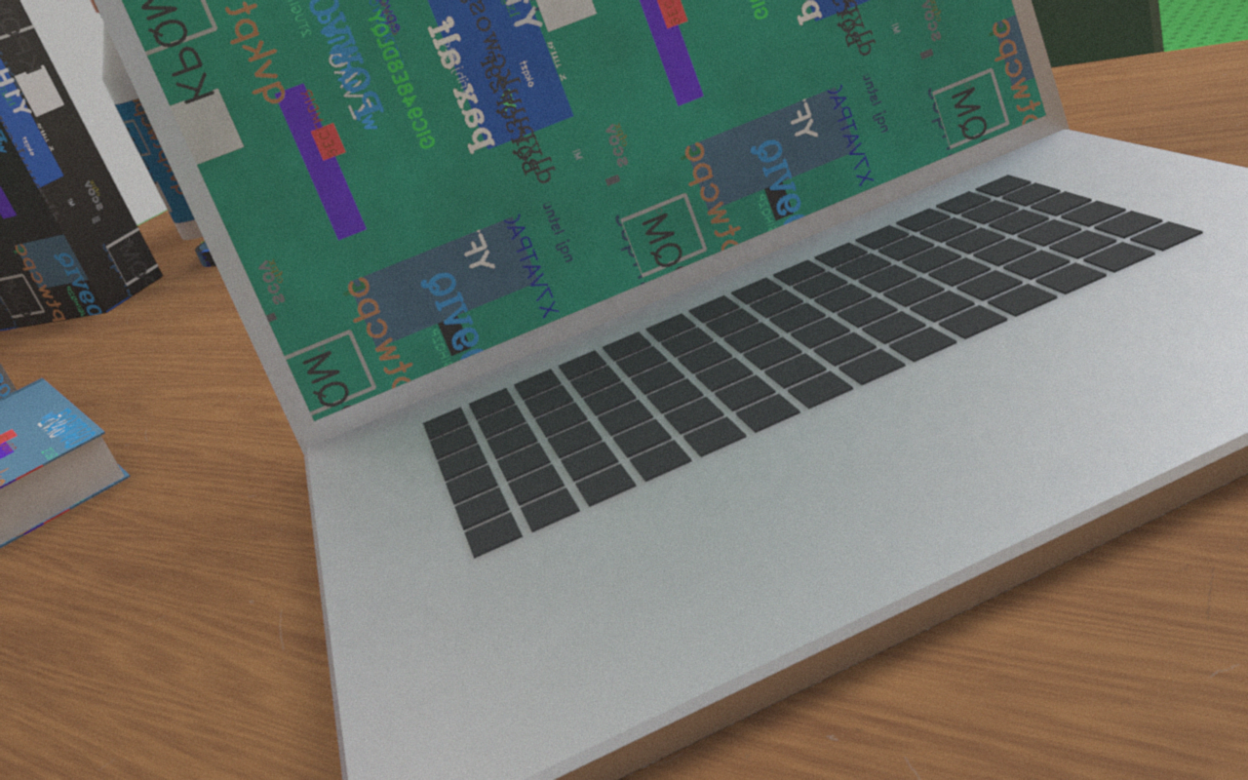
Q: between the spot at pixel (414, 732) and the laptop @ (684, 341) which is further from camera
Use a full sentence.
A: For the spot at pixel (414, 732) versus the laptop @ (684, 341), the deeper object is the laptop @ (684, 341).
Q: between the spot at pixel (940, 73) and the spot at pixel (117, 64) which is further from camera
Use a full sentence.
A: For the spot at pixel (940, 73) versus the spot at pixel (117, 64), the deeper object is the spot at pixel (117, 64).
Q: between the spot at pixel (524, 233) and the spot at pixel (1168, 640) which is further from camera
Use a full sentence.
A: For the spot at pixel (524, 233) versus the spot at pixel (1168, 640), the deeper object is the spot at pixel (524, 233).
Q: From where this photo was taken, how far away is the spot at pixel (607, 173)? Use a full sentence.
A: Along the camera's viewing axis, the spot at pixel (607, 173) is 18.8 in out.
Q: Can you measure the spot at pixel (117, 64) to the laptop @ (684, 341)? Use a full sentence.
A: The 3D distance between the spot at pixel (117, 64) and the laptop @ (684, 341) comes to 26.0 in.
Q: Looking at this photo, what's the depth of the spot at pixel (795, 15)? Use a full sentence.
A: Measured from the camera, the spot at pixel (795, 15) is 19.1 in away.
